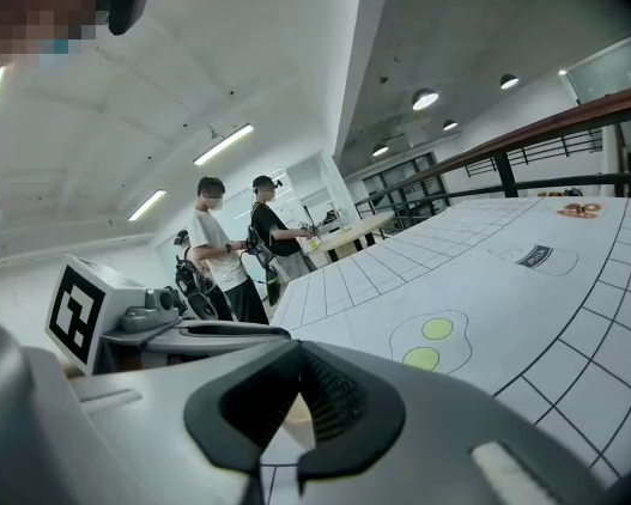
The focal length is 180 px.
Question: Check whether the distance from the camera to the point at column 238, row 99 is below 1 m.
Answer: no

Question: Check whether the distance from the camera to the point at column 455, row 339 is below 0.09 m.
Answer: no

Question: Check whether the distance from the camera to the point at column 450, row 351 is below 0.12 m.
Answer: no

Question: Check whether the distance from the camera to the point at column 162, row 206 is below 2 m.
Answer: no

